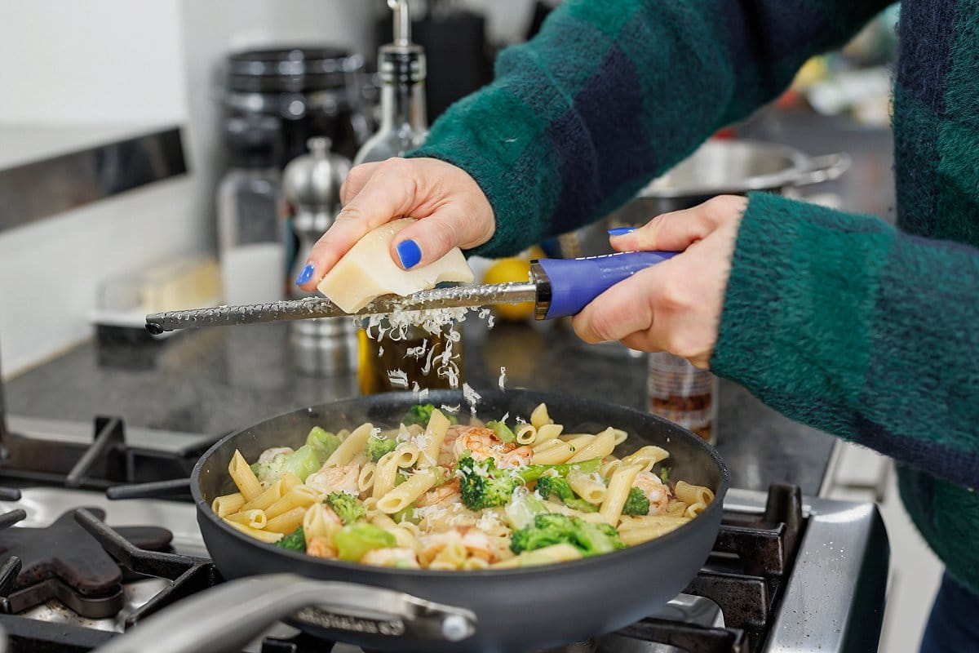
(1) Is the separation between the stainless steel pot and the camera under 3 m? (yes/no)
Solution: Yes
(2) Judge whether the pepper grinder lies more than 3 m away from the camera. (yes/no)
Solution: No
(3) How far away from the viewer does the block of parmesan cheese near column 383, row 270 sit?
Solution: 0.85 m
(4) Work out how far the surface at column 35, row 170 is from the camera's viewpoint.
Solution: 1.17 m
